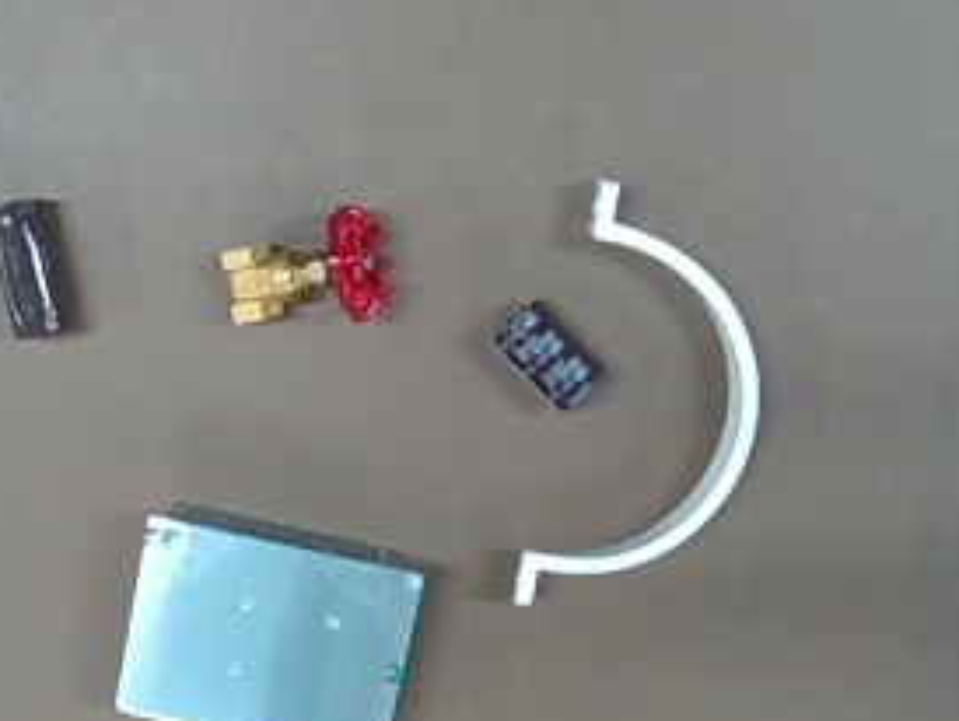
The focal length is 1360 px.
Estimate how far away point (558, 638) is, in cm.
66.4
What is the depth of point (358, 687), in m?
0.64
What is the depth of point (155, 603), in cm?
63.4
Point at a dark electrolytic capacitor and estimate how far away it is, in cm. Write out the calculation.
Pixel: (26, 229)
Edges: (18, 200), (43, 334)
Apparent span = sqrt((43 - 18)**2 + (334 - 200)**2) = 136 px
True span ~ 6.2 cm
Depth = focal length * true span / apparent span = 1360 * 6.2 / 136 = 62.0 cm
